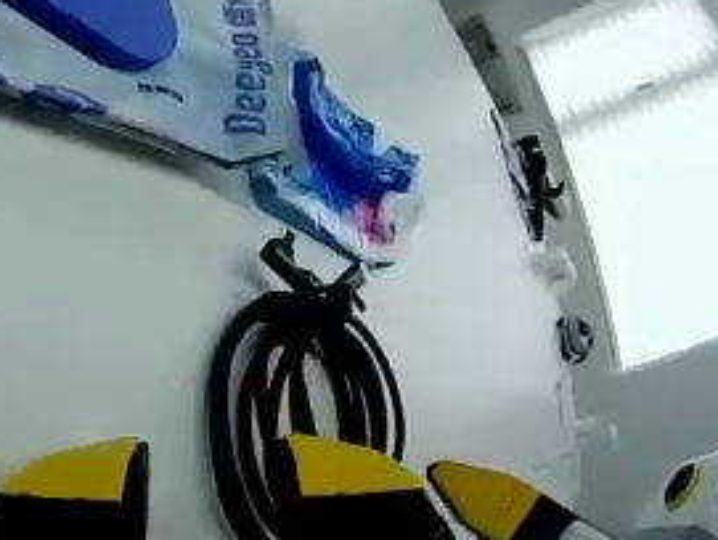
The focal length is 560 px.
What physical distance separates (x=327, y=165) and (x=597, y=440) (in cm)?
148.2

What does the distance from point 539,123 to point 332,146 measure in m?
2.61

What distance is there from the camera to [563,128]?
2.58m

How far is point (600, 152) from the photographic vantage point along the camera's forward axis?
2.47 metres

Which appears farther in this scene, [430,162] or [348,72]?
[430,162]

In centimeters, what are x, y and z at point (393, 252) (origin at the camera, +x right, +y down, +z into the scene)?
(2.1, -1.0, 34.2)

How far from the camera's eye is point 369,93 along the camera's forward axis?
0.42 metres

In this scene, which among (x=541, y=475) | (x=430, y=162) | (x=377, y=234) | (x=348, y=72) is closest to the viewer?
(x=377, y=234)

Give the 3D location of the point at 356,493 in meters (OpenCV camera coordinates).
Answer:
(0.001, 0.039, 0.092)

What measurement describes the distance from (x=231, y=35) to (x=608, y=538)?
10.42 inches

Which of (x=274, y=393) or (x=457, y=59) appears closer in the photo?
(x=274, y=393)

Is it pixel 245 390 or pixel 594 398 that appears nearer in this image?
pixel 245 390

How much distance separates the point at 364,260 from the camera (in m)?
0.31

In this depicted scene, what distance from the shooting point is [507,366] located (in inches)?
25.59

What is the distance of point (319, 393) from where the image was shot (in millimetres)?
237

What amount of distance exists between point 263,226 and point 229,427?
0.297 feet

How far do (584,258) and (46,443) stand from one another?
2.50 metres

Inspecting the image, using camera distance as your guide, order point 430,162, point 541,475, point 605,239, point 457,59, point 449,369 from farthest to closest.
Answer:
point 605,239 > point 457,59 > point 541,475 > point 430,162 > point 449,369

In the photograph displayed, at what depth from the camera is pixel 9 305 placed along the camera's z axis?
0.11 metres

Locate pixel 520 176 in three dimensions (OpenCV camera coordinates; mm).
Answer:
(463, -247, 1521)

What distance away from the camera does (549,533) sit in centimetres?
20.8

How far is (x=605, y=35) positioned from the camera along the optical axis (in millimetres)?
2569

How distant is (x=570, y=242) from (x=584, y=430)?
3.667 feet
